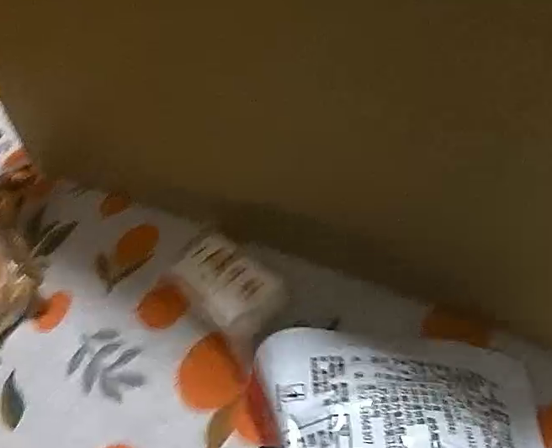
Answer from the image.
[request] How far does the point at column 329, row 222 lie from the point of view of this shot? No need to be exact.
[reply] 6 inches
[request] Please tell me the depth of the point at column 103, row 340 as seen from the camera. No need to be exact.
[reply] 7 inches
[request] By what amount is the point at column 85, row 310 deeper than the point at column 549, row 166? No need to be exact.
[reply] 4 inches
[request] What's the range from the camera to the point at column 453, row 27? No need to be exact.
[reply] 3 inches
